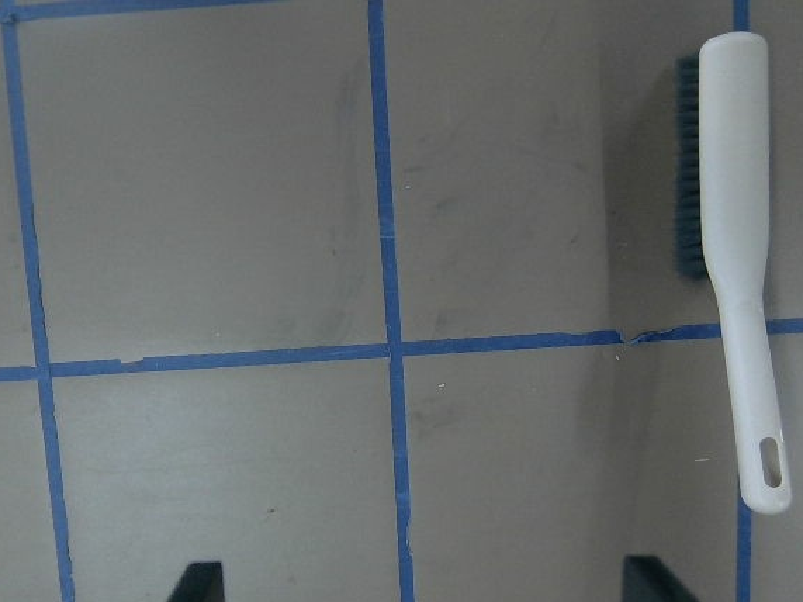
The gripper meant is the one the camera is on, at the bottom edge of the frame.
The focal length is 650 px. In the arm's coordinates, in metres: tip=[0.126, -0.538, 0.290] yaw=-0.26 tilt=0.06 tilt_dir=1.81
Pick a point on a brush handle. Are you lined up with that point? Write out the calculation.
Brush handle: at (736, 56)
Going straight down, the gripper lands at: (401, 402)
Error right in the image ~ 0.196 m
Error up in the image ~ 0.206 m
Image right, in the arm's axes = (cos(yaw), sin(yaw)) = (cos(-0.26), sin(-0.26)) = (0.966, -0.257)
Image up, in the arm's axes = (-sin(yaw), cos(yaw)) = (0.257, 0.966)
Move = error right * image right + error up * image up = 0.196 * (0.966, -0.257) + 0.206 * (0.257, 0.966) = (0.242, 0.149) m
Target = tip + move = (0.126, -0.538) + (0.242, 0.149) = (0.368, -0.389) m
Distance to move = sqrt(0.242**2 + 0.149**2) = 0.284 m
Lined up (within 0.02 m)? 0.284 >= 0.02, so no
